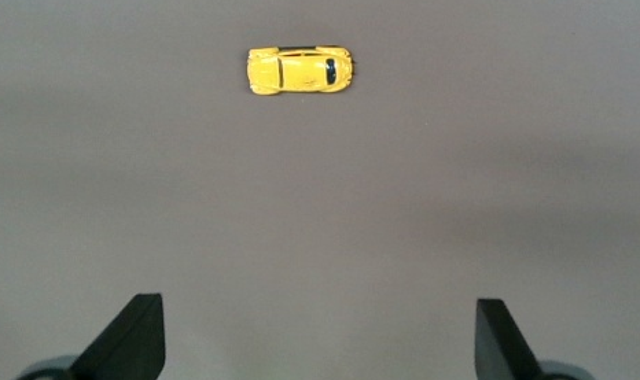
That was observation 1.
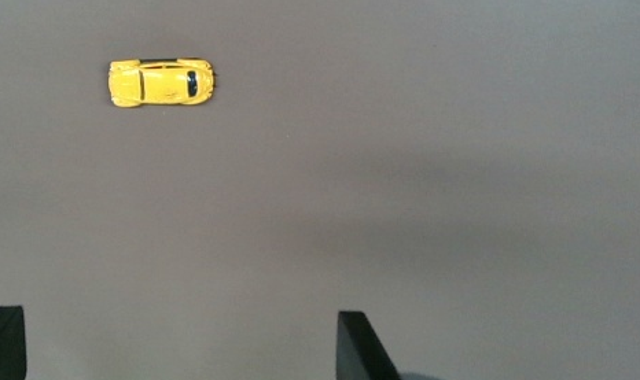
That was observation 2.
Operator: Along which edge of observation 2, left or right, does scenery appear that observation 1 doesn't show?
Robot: right
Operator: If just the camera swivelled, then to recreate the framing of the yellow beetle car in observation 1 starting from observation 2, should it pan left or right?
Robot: left
